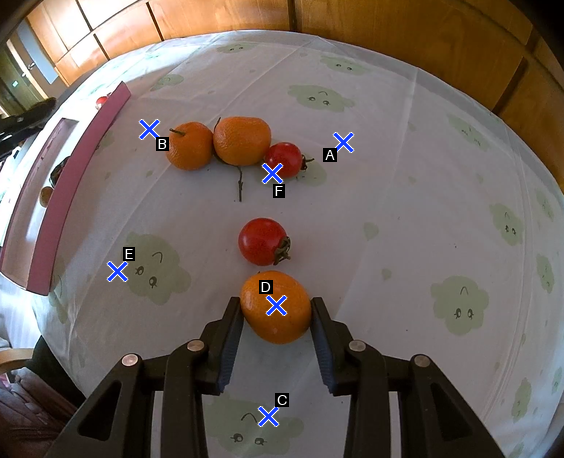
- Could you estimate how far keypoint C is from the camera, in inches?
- approx. 3.8 in
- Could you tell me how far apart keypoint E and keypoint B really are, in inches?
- approx. 5.9 in
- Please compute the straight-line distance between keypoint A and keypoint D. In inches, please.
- approx. 5.5 in
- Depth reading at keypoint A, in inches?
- approx. 6.7 in
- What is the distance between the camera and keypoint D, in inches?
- approx. 3.8 in
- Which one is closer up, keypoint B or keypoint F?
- keypoint F
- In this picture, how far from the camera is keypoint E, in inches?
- approx. 5.2 in
